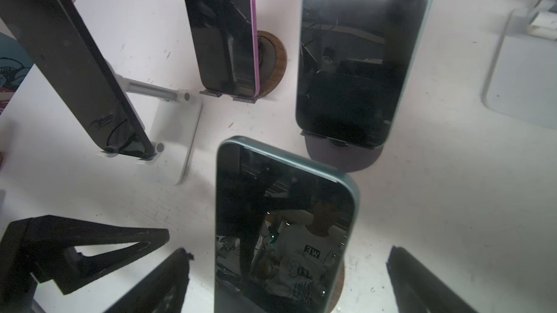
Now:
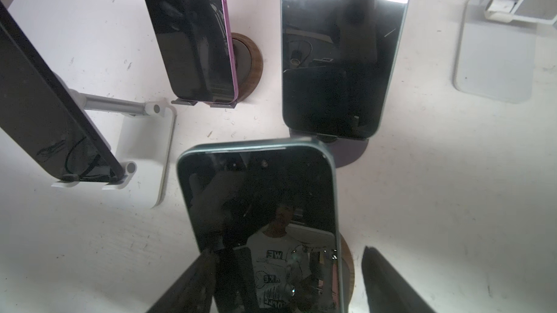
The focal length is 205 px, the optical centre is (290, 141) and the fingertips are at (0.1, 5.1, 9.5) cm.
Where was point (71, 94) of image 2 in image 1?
[117, 79]
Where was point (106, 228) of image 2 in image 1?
[136, 197]
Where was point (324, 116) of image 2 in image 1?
[336, 123]
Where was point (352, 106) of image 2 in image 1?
[364, 117]
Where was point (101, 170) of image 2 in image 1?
[137, 146]
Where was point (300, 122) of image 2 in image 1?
[312, 126]
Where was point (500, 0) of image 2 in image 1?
[548, 14]
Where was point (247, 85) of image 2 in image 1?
[269, 82]
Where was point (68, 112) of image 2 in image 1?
[113, 93]
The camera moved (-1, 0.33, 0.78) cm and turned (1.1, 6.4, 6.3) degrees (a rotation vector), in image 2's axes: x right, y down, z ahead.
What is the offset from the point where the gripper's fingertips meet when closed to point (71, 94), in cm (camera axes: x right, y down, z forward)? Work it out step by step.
Match in image 1: (117, 79)
Lens distortion: small
With the camera's turn undone = (117, 79) rotated by (-1.1, -6.4, -6.3) degrees = (68, 99)
Disparity in y = 99 - 94 = 5 px, too small to triangulate
Depth ~ 14.3 cm
Right of the camera ~ -15.3 cm
Down from the camera ~ -3.1 cm
From the fingertips = (right, down, depth) - fingertips = (-15.3, -3.1, 14.3) - (0.1, 5.1, 9.5) = (-15.4, -8.2, 4.8) cm
Between the fingers? no
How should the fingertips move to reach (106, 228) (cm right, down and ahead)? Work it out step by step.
Match in image 1: (136, 197)
Lens distortion: small
With the camera's turn undone = (136, 197) rotated by (-1.1, -6.4, -6.3) degrees = (104, 227)
Disparity in x = 104 - 106 = -2 px, too small to triangulate
Depth ~ 22.9 cm
Right of the camera ~ -20.5 cm
Down from the camera ~ 9.0 cm
From the fingertips = (right, down, depth) - fingertips = (-20.5, 9.0, 22.9) - (0.1, 5.1, 9.5) = (-20.6, 3.9, 13.4) cm
Between the fingers? no
